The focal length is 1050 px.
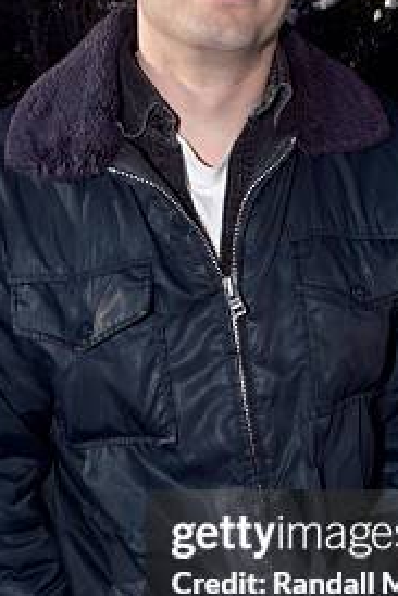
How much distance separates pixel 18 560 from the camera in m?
1.78

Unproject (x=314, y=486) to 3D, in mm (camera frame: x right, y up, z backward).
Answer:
(191, -312, -1731)

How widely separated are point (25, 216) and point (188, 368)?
0.36m

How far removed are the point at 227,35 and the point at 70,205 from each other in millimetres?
372

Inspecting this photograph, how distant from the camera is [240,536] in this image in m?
1.72

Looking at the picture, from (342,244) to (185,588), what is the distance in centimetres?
63

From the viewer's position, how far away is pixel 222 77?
5.83 feet

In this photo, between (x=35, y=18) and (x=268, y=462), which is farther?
(x=35, y=18)

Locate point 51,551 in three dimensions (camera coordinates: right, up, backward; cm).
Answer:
(-25, -44, -182)

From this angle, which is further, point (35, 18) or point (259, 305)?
point (35, 18)

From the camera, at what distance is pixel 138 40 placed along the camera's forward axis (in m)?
1.90

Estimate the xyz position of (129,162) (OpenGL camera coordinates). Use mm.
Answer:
(-113, 221, -1730)

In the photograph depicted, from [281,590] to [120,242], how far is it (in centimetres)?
63

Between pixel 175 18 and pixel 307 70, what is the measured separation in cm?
33

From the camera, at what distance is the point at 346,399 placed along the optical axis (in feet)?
5.83

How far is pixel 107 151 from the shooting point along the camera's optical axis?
173cm

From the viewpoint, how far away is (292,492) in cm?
172

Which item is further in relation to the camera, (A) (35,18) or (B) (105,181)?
(A) (35,18)

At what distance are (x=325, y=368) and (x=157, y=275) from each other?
12.4 inches

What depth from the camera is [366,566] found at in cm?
182

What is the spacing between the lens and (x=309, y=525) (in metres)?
1.73
